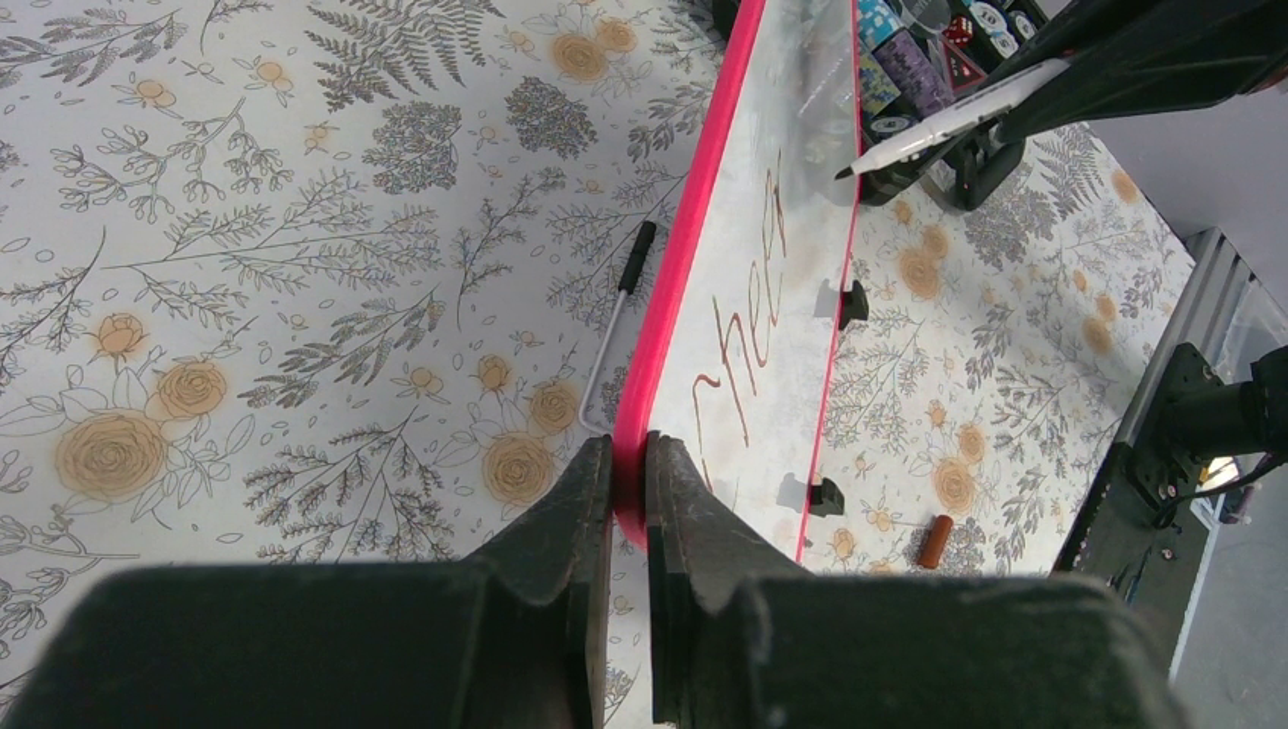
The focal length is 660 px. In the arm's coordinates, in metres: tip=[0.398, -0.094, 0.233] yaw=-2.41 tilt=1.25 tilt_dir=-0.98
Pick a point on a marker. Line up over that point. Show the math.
Marker: pixel (986, 105)
Going straight down, the gripper lands at: (481, 538)
Offset right in the image ≈ 0.124 m
Offset up in the image ≈ 0.131 m
Image right, in the arm's axes = (cos(yaw), sin(yaw)) = (cos(-2.41), sin(-2.41)) = (-0.744, -0.668)
Image up, in the arm's axes = (-sin(yaw), cos(yaw)) = (0.668, -0.744)
Move = offset right × image right + offset up × image up = 0.124 × (-0.744, -0.668) + 0.131 × (0.668, -0.744) = (-0.005, -0.180) m
Target = tip + move = (0.398, -0.094) + (-0.005, -0.180) = (0.393, -0.274) m
Length of the move = √((-0.005)² + (-0.180)²) = 0.180 m
Already lined up (within 0.02 m)? 0.180 ≥ 0.02, so no
